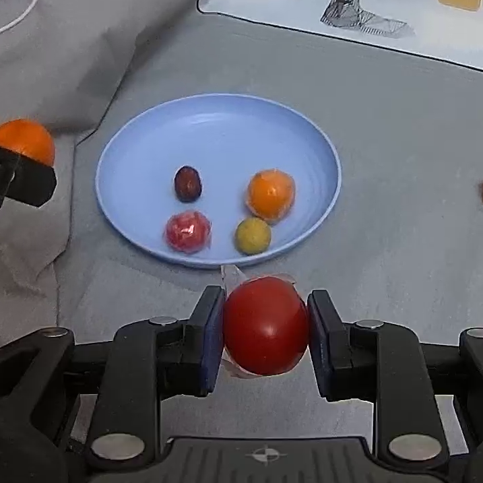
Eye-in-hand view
For the red wrapped tomato seen at (266, 326) and the plate seen at (219, 126), whose distance to the camera is larger? Answer in JSON.
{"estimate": "plate"}
I'm curious how wide the plate seen at (219, 126) is. (in meters) Answer in JSON.
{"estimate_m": 0.194}
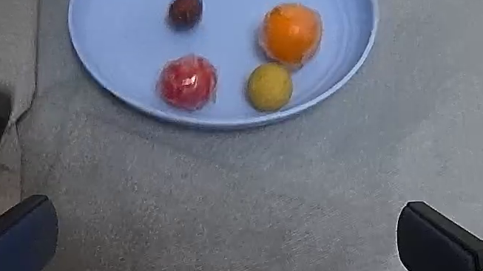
I'm curious how wide the yellow-green fruit seen at (271, 86) is. (in meters) Answer in JSON.
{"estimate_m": 0.026}
